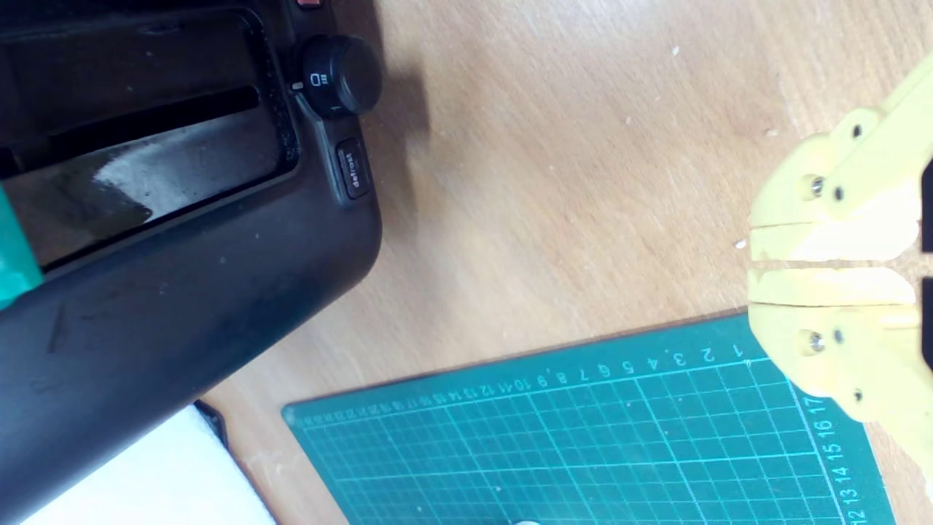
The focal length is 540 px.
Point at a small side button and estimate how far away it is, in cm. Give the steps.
Position in the image: (351, 155)
Endpoints: (348, 140), (360, 196)
Apparent size = sqrt((360 - 348)^2 + (196 - 140)^2) = 57 px
Real size: about 2.9 cm
Depth = focal length * real size / apparent size = 540 * 2.9 / 57 = 27.5 cm
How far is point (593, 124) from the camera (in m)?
0.269
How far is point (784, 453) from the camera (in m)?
0.289
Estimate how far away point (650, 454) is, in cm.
33.1
